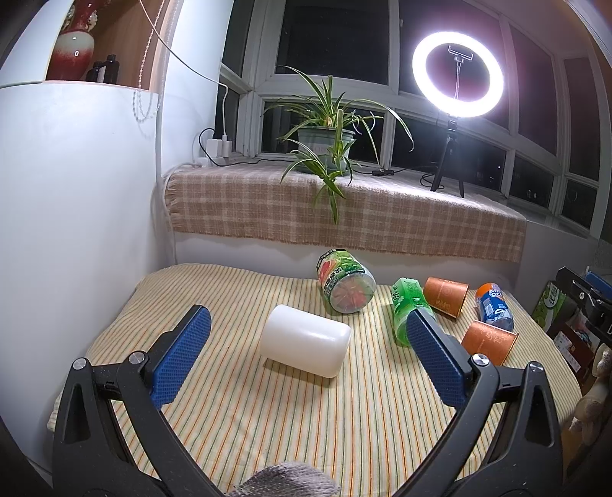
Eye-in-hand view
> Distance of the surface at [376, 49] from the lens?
about 0.910 m
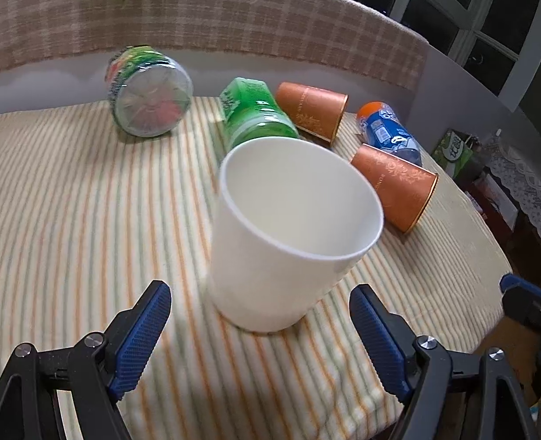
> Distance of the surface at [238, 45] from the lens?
about 0.333 m
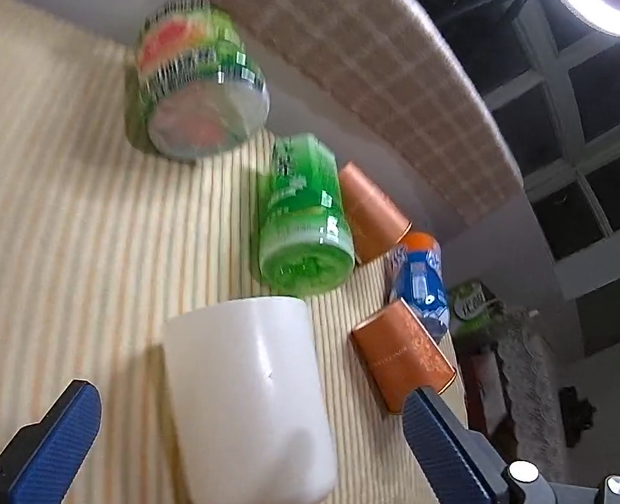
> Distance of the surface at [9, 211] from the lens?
about 0.154 m
